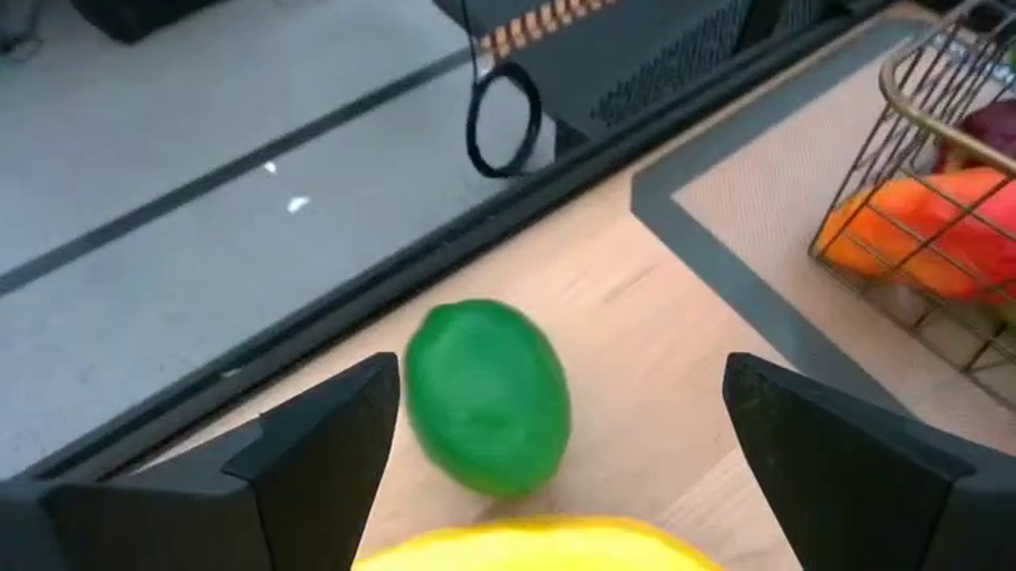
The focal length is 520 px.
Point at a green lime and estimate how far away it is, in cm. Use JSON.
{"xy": [489, 397], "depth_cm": 19.3}
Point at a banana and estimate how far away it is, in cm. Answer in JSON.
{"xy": [540, 548], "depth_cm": 18.9}
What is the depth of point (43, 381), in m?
1.167
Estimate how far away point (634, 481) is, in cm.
23.2
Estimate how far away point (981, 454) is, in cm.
6.3
